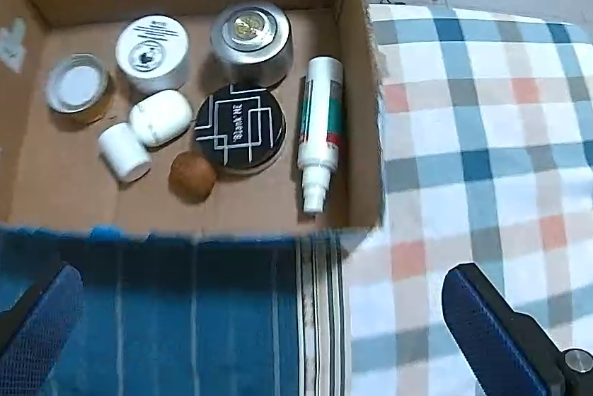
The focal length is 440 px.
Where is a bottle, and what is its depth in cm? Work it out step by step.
Position in the image: (320, 115)
Edge pixels: (314, 214), (327, 57)
Span in pixels = sqrt((327 - 314)**2 + (214 - 57)**2) = 158 px
Actual span ~ 13.4 cm
Depth = focal length * actual span / span in pixels = 440 * 13.4 / 158 = 37.3 cm
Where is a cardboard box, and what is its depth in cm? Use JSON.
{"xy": [14, 163], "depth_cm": 38.6}
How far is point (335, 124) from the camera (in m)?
0.350
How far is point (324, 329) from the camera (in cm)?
32.3
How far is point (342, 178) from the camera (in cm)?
36.2
